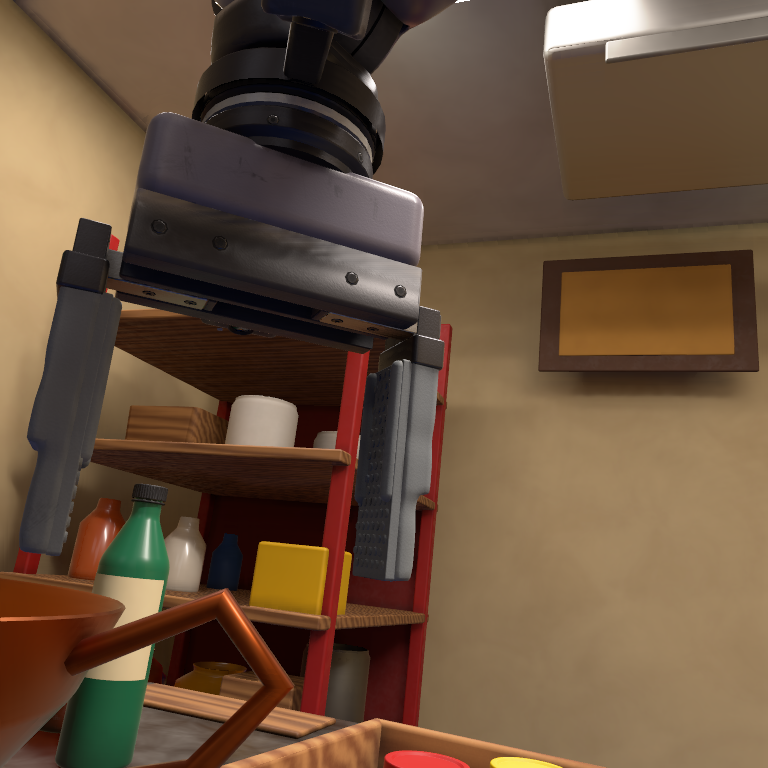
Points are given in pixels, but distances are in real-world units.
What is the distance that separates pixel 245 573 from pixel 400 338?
327.0 centimetres

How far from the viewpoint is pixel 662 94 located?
2.29 metres

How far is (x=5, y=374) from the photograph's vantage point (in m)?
2.57

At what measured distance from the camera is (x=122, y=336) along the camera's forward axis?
2699 millimetres

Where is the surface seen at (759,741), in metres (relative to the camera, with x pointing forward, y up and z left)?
(2.808, -1.518, -1.594)

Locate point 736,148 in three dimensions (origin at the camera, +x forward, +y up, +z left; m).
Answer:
(2.506, 0.892, -1.335)

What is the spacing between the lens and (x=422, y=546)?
2.99 metres

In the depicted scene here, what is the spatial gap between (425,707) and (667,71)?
2.95m

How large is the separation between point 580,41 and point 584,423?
1.90 metres

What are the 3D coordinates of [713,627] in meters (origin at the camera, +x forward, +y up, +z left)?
(2.988, -1.100, -1.489)

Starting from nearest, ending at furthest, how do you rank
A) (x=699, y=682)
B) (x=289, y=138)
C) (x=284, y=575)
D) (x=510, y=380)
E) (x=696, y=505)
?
(x=289, y=138) → (x=284, y=575) → (x=699, y=682) → (x=696, y=505) → (x=510, y=380)

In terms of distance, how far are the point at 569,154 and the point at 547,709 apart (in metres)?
2.49

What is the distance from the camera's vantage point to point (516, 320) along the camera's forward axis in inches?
147.59

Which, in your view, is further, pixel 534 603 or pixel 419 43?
pixel 534 603

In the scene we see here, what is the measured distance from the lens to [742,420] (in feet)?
10.53

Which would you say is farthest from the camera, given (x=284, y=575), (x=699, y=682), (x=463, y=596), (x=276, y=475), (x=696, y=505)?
(x=463, y=596)

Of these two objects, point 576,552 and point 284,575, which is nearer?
point 284,575

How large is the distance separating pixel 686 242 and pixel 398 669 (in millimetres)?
2641

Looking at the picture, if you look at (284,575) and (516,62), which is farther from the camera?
(516,62)

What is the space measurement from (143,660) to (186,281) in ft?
1.76

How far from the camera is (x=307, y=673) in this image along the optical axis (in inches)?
75.92

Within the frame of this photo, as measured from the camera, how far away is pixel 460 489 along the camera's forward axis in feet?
11.67

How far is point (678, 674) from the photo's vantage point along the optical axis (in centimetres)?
297.6
